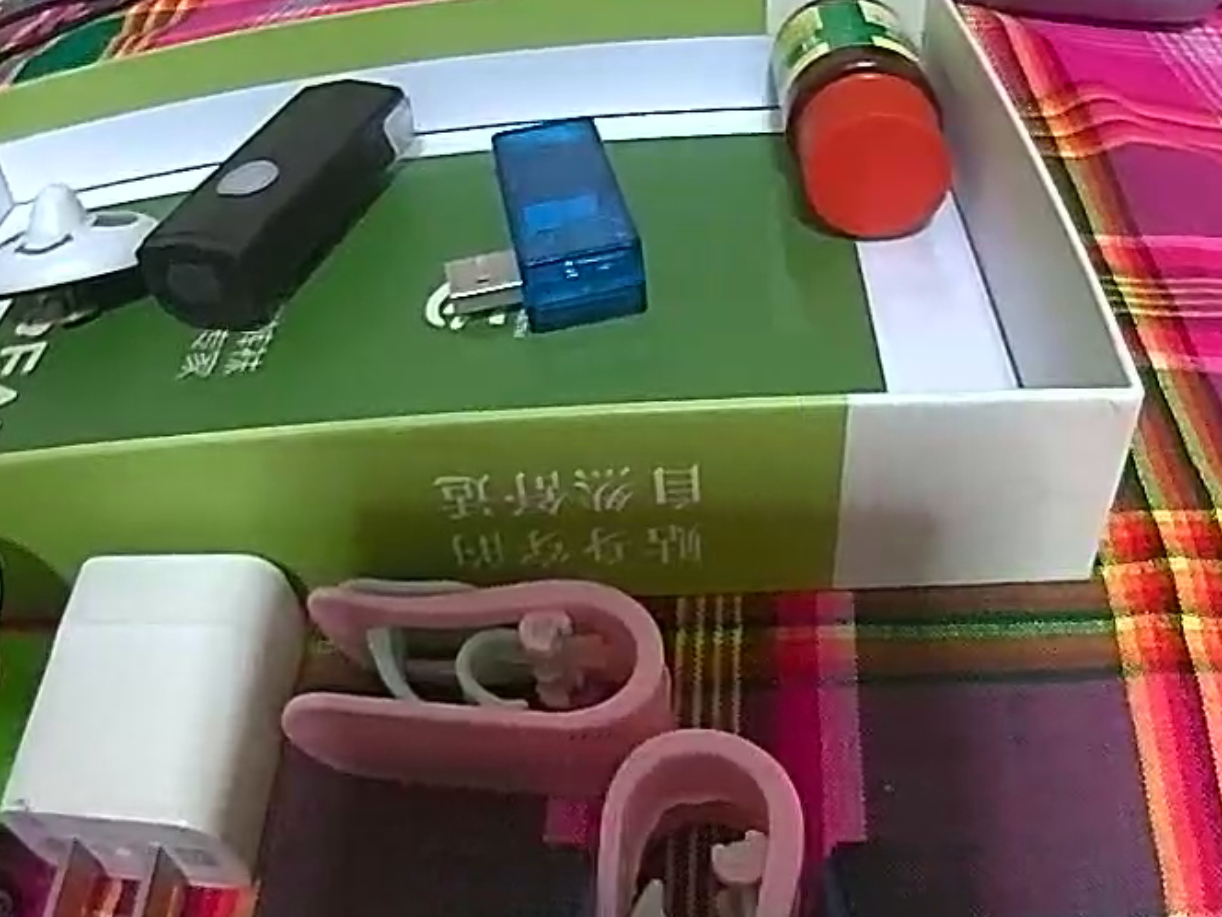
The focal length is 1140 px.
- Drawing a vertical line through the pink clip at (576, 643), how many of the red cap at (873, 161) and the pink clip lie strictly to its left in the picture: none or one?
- None
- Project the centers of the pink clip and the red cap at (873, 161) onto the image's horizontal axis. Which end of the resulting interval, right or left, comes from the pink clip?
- Left
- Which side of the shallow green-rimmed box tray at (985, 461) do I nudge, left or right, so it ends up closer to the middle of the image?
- Right
